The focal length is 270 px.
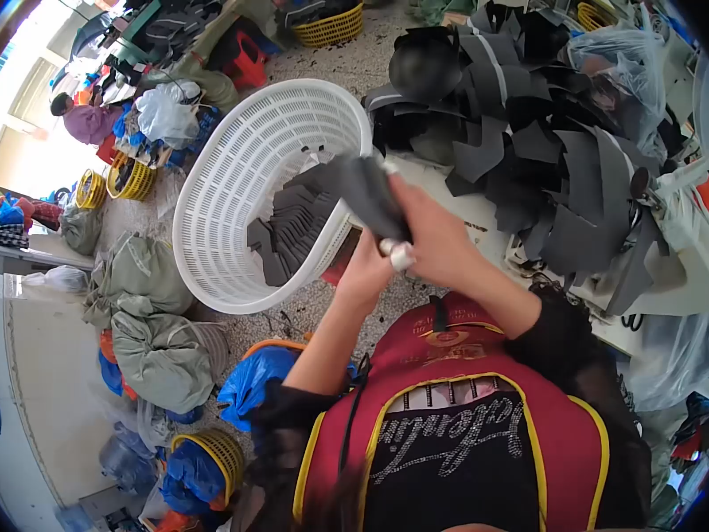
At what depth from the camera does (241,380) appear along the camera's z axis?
881 millimetres

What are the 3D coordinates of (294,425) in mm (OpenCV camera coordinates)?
(-76, 207, 304)

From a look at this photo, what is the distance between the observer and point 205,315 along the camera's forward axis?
4.560ft

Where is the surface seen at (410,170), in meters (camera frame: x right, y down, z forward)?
(0.129, -0.220, 0.595)

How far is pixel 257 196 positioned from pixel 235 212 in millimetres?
93

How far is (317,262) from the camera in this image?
0.508m

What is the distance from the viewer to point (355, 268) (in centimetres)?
29.5

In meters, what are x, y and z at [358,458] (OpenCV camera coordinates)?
(0.005, 0.159, 0.185)

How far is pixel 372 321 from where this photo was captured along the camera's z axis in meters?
1.278

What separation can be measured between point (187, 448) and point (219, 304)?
1.271 metres

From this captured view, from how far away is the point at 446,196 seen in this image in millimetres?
584

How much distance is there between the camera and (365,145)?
1.659ft

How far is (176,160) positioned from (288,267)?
1682 mm

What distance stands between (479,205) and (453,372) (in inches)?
16.96

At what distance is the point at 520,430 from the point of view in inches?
6.23

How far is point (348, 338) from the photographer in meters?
0.313

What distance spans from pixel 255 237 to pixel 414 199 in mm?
635
